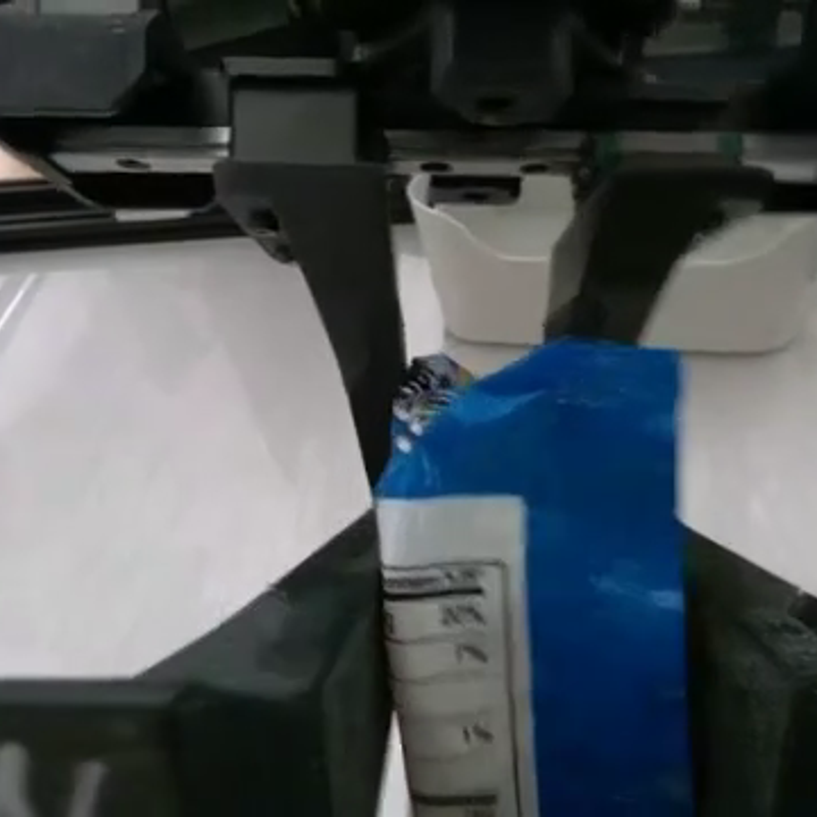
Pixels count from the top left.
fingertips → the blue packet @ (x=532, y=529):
3 cm.
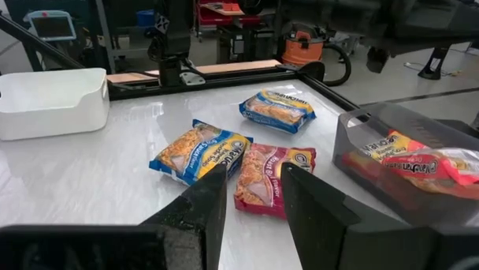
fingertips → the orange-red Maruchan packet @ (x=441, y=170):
28 cm.
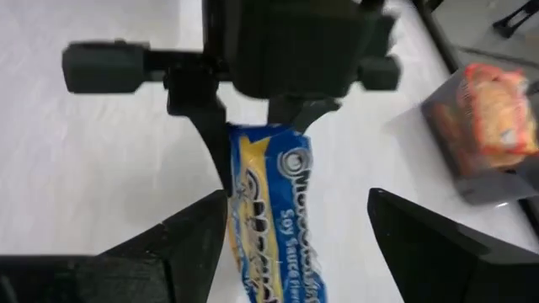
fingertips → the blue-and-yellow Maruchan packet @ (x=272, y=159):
2 cm.
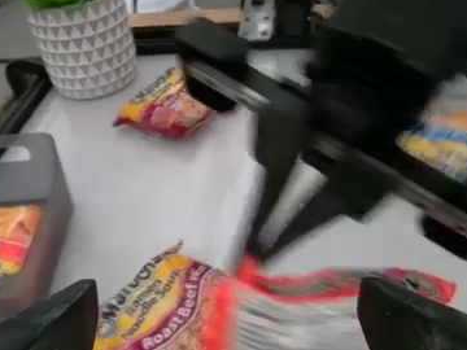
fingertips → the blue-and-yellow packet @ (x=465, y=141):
40 cm.
